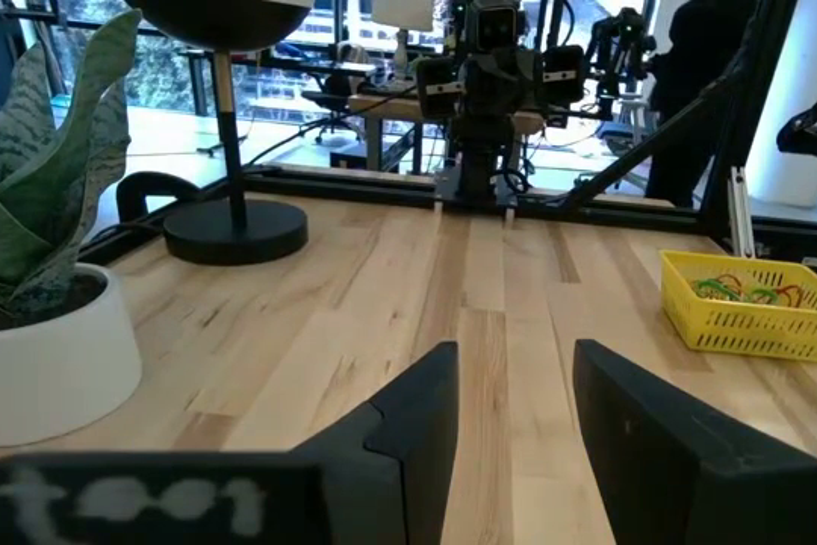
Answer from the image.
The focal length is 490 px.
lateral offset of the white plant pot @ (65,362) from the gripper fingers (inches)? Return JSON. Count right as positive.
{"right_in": -9.8}
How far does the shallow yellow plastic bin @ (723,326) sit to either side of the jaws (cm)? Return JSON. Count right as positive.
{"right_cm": 20.3}
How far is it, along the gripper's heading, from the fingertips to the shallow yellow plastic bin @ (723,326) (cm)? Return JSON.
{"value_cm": 28.8}
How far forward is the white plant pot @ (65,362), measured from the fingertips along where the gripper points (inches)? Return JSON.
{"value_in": 5.9}
